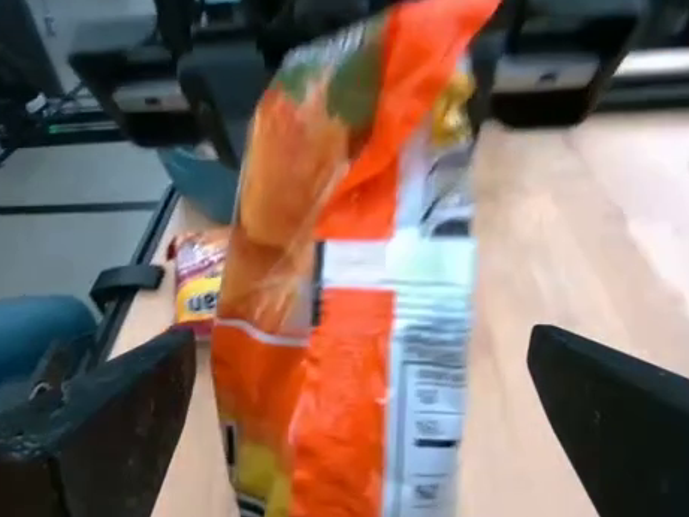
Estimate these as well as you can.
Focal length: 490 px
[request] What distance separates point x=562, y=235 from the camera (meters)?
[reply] 0.426 m
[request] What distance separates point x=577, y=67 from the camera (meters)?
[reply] 0.162 m
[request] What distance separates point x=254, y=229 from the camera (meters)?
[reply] 0.084 m
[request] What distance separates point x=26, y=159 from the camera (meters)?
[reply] 2.459 m
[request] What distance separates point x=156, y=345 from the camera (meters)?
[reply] 0.090 m
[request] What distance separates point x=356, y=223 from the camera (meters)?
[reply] 0.075 m
